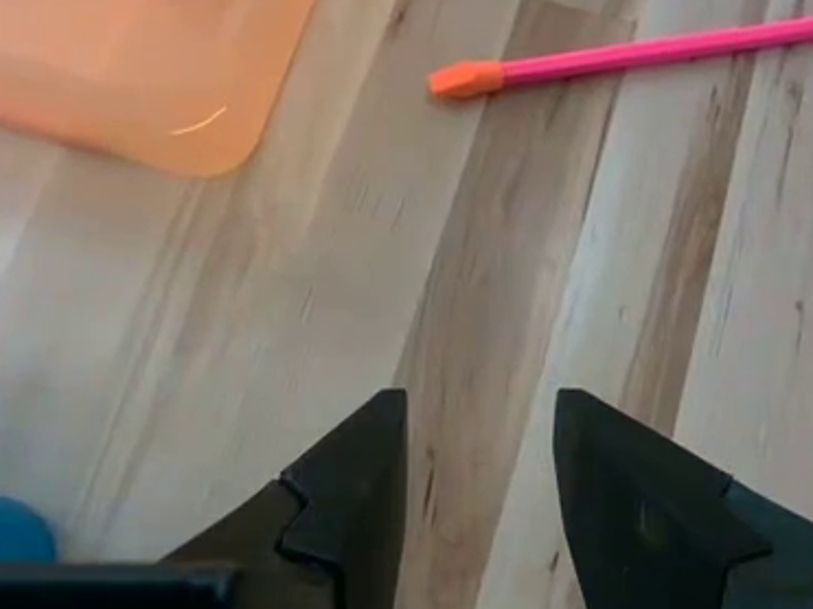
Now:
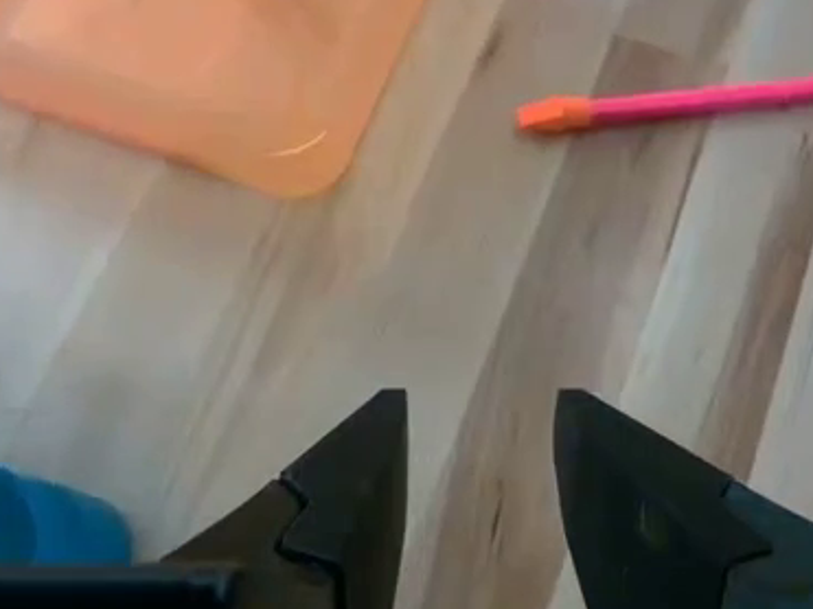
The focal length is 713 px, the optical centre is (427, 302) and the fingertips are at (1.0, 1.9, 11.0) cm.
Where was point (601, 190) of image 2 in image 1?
[517, 152]
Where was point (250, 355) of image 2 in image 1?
[169, 343]
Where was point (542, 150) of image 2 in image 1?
[456, 115]
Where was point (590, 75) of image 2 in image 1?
[500, 38]
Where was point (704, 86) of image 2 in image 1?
[614, 44]
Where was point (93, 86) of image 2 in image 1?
out of view
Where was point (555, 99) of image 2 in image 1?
[466, 64]
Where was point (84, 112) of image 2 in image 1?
out of view
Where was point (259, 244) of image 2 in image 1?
[171, 225]
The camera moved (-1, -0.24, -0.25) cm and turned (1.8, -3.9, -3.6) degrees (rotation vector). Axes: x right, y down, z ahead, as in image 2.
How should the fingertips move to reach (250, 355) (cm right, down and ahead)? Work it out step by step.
In image 1: (169, 343)
Lens distortion: small, but the shift is too small to rely on once the turn is undone
Depth by eye ≈ 23.4 cm
Right of the camera = (x - centre x) * depth / focal length = (250 - 427) * 23.4 / 713 = -5.8 cm
Down from the camera = (y - centre y) * depth / focal length = (355 - 302) * 23.4 / 713 = 1.7 cm
From the fingertips = (right, down, depth) - fingertips = (-5.8, 1.7, 23.4) - (1.0, 1.9, 11.0) = (-6.8, -0.2, 12.4) cm
Between the fingers? no
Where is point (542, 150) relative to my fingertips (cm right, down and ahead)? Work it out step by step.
In image 1: (456, 115)
Lens distortion: small
Corrected for the turn = (456, 115) rotated by (-1.8, 3.9, 3.6) degrees = (515, 141)
Disparity in x = 515 - 542 = -27 px
Pixels from centre = 515 - 427 = 88 px
Depth = (focal length * move right - pixels from centre * move ahead) / disparity = (713 * (-1) - 88 * (-0.25)) / (-27) = (-713 - (-22)) / (-27) = -691 / (-27) = 25.6 cm
Right of the camera = (x - centre x) * depth / focal length = (542 - 427) * 25.6 / 713 = 4.1 cm
Down from the camera = (y - centre y) * depth / focal length = (150 - 302) * 25.6 / 713 = -5.5 cm
From the fingertips = (right, down, depth) - fingertips = (4.1, -5.5, 25.6) - (1.0, 1.9, 11.0) = (3.1, -7.4, 14.6) cm
Between the fingers? no
